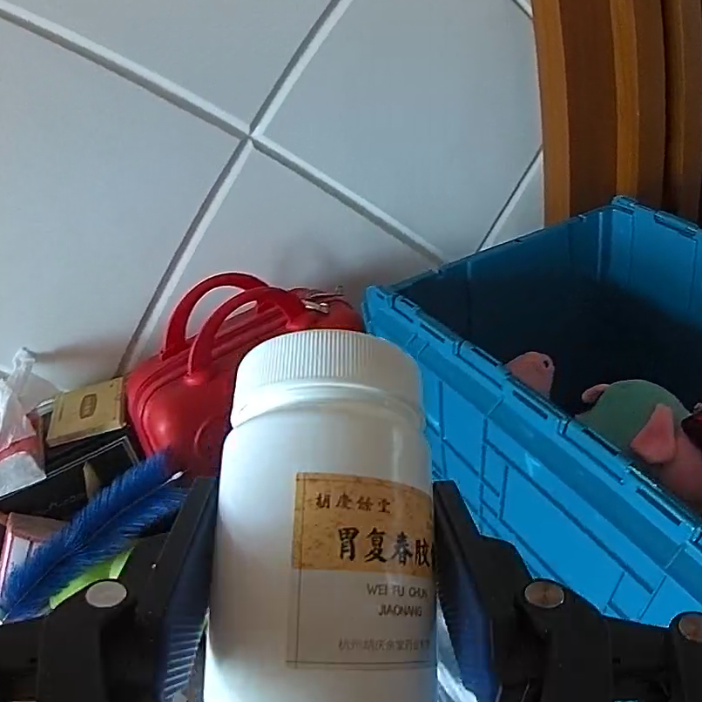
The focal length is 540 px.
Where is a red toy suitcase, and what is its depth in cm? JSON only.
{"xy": [182, 389], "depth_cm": 55.4}
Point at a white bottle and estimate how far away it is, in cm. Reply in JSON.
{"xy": [322, 597], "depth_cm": 8.3}
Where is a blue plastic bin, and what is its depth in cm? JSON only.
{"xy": [617, 291], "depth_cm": 65.3}
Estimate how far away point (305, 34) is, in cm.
58.2
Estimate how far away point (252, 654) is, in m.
0.080
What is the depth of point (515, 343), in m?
0.622
